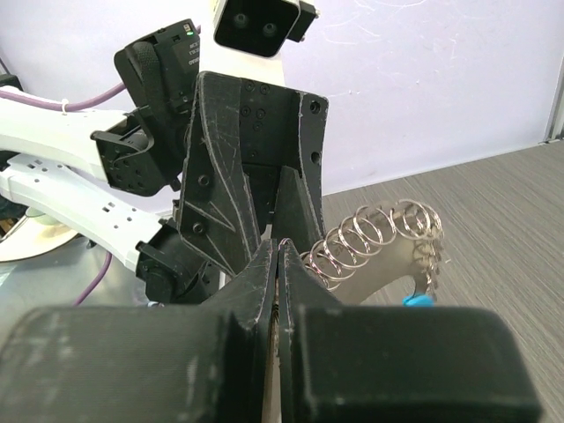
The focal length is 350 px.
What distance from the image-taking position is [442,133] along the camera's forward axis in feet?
2.37

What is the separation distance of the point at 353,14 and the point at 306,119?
18.99 inches

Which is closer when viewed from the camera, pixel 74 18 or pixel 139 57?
pixel 139 57

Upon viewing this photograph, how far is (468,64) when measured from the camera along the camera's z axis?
64.9cm

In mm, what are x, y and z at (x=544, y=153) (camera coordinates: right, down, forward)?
(502, -110, 657)

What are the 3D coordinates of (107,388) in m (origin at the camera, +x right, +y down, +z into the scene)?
(-0.015, 0.015, 0.030)

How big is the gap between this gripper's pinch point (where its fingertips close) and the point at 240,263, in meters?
0.03

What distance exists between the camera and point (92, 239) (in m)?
0.42

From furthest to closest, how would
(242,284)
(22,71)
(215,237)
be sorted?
(22,71) > (215,237) > (242,284)

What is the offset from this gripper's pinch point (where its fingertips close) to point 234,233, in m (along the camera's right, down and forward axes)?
(-0.022, -0.007, 0.027)

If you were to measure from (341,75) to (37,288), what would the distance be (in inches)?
27.49

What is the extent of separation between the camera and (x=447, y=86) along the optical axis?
669 millimetres

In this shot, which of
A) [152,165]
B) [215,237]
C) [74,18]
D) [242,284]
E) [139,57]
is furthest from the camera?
[74,18]

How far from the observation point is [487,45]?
0.63 meters

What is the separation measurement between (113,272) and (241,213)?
56.8 centimetres

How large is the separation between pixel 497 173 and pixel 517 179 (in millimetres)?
36

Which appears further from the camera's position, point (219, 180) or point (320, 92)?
point (320, 92)

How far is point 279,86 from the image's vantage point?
214mm

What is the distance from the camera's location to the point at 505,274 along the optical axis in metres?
0.45

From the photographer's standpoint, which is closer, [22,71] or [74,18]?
[74,18]

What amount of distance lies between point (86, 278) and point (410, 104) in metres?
0.71

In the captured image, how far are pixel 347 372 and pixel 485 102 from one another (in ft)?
2.65

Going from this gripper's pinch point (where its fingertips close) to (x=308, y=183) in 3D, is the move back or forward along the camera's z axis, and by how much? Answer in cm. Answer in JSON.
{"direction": "forward", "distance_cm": 5.3}

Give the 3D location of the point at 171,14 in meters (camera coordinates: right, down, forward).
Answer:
(-0.181, -0.318, 0.554)

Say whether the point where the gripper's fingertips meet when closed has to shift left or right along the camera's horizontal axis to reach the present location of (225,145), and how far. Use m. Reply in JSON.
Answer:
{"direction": "left", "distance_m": 0.028}

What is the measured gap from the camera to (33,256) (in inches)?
28.09

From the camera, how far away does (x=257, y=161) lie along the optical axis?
0.22 metres
